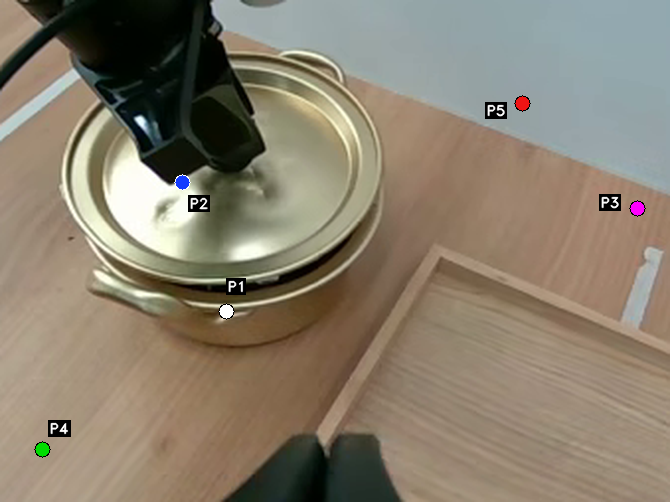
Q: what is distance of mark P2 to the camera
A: 42.9 centimeters
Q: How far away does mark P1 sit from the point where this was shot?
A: 39.2 centimeters
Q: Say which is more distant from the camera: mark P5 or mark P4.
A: Mark P5
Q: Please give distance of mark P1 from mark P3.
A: 30.6 centimeters
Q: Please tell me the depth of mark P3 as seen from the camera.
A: 52.6 centimeters
